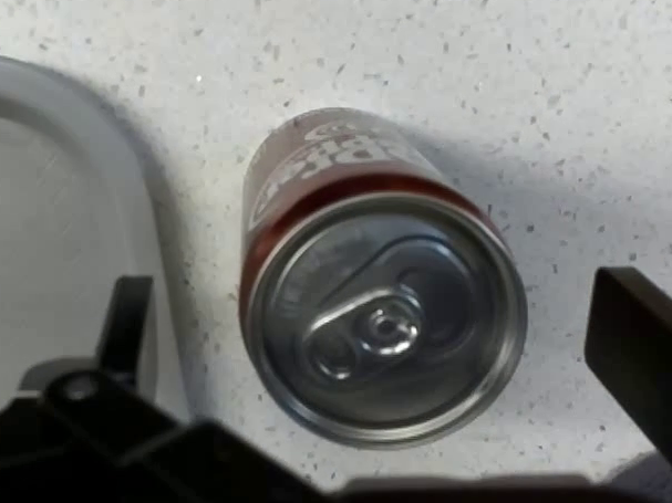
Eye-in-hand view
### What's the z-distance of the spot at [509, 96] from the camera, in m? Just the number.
0.255

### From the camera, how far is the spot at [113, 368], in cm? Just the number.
12.1

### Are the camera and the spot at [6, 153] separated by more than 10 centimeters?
yes

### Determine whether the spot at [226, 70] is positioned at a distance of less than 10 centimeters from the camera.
no

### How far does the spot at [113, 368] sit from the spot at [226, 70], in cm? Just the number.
14.2

